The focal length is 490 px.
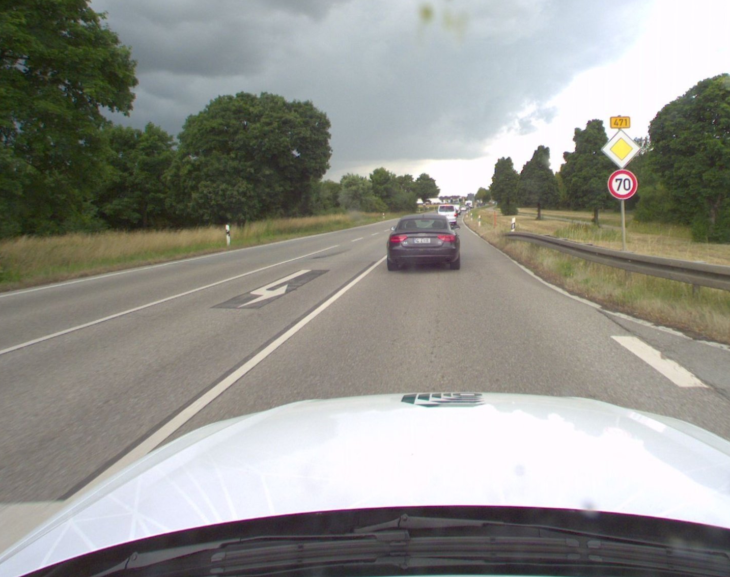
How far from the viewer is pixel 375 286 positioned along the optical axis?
10.0 meters

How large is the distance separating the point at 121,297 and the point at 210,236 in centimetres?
1585

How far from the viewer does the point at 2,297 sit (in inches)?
414

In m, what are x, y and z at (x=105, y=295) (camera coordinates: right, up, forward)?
(-4.79, -0.04, 10.23)

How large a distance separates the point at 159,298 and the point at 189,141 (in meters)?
28.6

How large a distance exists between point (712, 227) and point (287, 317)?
30.0 metres

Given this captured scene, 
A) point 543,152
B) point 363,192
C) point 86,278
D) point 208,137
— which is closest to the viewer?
point 86,278

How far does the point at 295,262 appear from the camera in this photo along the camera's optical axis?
15493 mm

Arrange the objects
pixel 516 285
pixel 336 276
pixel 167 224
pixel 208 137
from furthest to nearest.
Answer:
1. pixel 167 224
2. pixel 208 137
3. pixel 336 276
4. pixel 516 285

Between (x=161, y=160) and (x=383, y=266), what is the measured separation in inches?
1352

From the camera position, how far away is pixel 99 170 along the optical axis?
820 inches

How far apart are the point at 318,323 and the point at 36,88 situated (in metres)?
17.3

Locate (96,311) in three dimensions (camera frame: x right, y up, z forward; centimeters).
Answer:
(-410, -28, 855)

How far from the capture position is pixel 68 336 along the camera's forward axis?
6925 millimetres

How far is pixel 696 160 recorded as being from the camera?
25.4 m

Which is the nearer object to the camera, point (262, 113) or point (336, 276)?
point (336, 276)

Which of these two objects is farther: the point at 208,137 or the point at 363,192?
the point at 363,192

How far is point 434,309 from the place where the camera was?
751 centimetres

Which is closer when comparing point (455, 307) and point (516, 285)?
point (455, 307)

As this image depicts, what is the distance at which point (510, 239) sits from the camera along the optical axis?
1957 cm

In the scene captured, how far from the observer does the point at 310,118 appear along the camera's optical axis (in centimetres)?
3626

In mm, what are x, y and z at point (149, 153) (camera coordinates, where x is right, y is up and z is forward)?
(-17546, 11182, 42447)

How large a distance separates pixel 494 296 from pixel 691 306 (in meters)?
3.16
